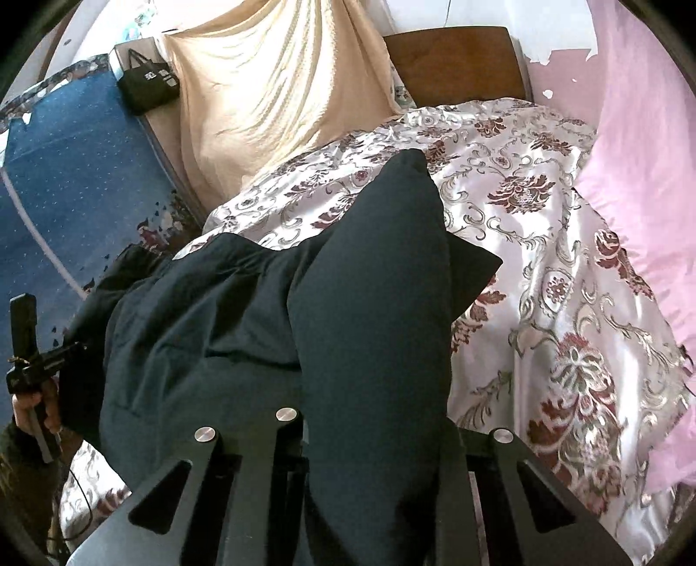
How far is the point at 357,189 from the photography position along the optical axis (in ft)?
2.11

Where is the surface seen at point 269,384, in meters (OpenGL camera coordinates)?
(-0.044, -0.050, -0.138)

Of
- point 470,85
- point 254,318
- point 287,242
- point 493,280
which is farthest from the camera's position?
point 470,85

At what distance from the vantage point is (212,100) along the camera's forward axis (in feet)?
3.33

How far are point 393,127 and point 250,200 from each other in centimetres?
75.5

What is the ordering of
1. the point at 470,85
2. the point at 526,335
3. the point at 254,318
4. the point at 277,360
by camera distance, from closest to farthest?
the point at 277,360 → the point at 254,318 → the point at 526,335 → the point at 470,85

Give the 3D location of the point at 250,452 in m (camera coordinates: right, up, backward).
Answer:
(-0.028, -0.044, -0.062)

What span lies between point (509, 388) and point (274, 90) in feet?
4.63

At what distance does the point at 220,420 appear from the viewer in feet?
0.42

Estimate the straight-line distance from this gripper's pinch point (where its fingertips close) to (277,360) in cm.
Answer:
4.3

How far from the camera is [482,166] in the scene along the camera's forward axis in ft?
1.79

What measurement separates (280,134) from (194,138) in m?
0.51

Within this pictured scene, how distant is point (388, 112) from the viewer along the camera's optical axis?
1.20m

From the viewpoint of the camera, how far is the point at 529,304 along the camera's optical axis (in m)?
0.28

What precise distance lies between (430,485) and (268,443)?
0.152 ft

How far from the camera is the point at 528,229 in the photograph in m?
0.36

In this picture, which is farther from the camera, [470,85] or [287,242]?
[470,85]

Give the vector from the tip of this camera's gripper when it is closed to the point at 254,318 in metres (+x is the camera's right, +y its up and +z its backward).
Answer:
(-0.063, 0.021, -0.037)

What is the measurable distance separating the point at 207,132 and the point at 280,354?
1413 mm

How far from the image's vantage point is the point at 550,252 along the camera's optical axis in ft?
0.97

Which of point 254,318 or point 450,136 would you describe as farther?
point 450,136

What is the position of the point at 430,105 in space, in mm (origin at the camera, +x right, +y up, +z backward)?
(443, 1030, -1151)

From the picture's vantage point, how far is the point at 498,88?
964mm

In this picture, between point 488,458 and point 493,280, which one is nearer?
point 488,458

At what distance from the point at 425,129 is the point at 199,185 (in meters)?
1.18

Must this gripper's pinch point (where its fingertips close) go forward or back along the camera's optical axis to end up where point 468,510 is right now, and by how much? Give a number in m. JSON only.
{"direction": "back", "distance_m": 0.086}

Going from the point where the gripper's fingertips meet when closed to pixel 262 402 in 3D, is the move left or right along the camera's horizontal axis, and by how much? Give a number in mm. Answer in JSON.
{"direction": "left", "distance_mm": 47}
